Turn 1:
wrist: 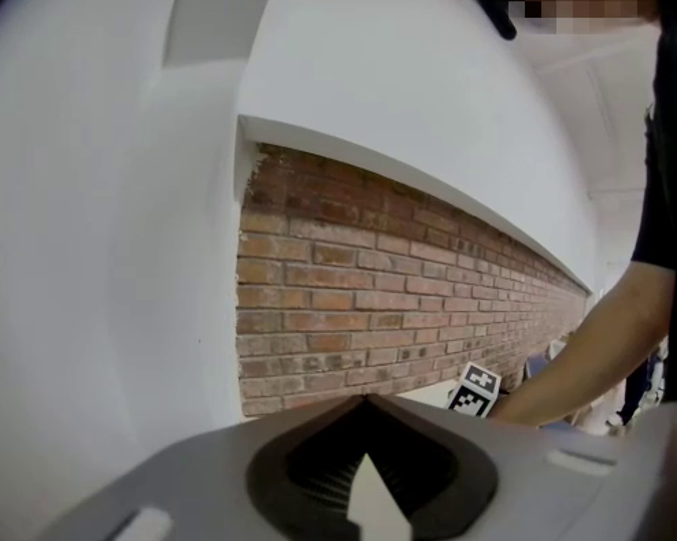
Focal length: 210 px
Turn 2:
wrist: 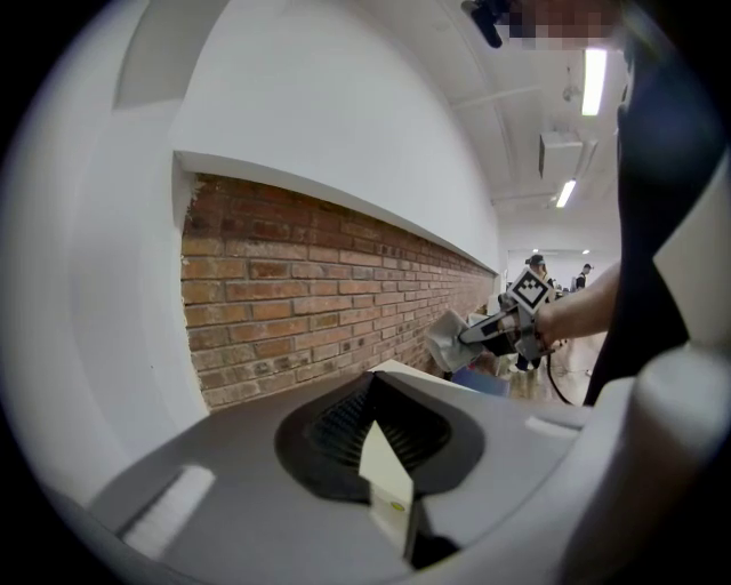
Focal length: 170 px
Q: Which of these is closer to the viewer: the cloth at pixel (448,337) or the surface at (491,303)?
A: The cloth at pixel (448,337).
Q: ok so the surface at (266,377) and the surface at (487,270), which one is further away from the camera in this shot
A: The surface at (487,270).
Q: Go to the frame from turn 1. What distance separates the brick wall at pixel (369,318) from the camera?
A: 58.3 cm.
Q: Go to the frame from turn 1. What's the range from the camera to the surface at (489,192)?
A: 56.5 cm.
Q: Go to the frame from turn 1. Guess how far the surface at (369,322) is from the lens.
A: 58.2 cm.
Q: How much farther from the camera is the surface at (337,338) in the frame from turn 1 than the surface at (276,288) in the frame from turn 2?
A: 7.2 cm.
